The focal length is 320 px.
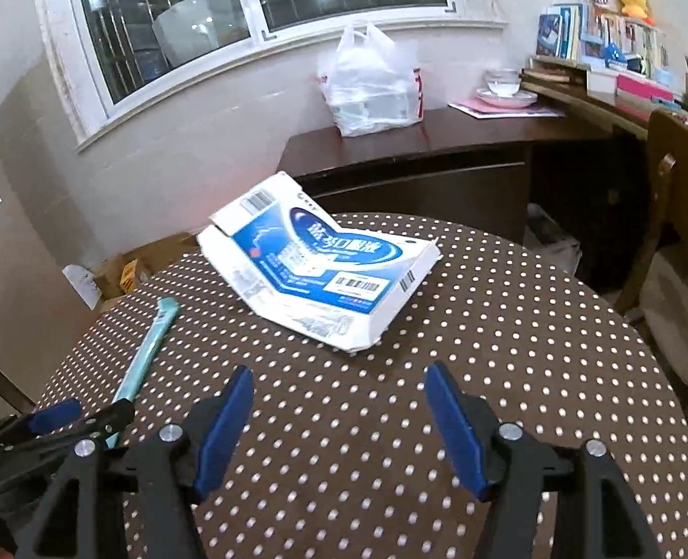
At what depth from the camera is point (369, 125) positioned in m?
0.736

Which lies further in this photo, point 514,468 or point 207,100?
point 207,100

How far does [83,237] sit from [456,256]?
1.545 m

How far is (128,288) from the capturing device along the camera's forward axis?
3.418ft

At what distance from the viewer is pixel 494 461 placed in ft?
0.210

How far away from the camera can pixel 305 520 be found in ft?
0.388

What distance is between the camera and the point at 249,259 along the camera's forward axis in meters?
0.246

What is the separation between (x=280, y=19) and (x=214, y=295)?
100.4 centimetres

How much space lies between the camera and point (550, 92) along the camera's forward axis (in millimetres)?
648

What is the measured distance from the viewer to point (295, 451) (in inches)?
5.94

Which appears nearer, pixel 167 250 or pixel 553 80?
pixel 553 80

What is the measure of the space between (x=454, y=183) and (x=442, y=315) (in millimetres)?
517

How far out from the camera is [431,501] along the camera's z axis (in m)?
0.114

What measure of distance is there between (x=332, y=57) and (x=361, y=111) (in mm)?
190

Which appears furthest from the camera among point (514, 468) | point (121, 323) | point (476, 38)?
point (476, 38)

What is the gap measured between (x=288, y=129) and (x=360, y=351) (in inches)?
36.45

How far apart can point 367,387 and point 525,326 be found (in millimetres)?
105

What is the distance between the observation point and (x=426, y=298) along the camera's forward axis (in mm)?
212

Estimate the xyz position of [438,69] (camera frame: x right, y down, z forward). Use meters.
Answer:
(0.302, -0.671, 0.816)

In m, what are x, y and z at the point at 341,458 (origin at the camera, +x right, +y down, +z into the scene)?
(-0.001, 0.090, 0.142)

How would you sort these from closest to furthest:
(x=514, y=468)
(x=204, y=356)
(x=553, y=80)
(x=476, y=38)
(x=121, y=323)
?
(x=514, y=468) → (x=204, y=356) → (x=121, y=323) → (x=553, y=80) → (x=476, y=38)

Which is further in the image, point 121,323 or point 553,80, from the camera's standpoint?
point 553,80

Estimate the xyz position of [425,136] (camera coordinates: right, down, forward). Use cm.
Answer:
(18.9, -33.5, 66.9)
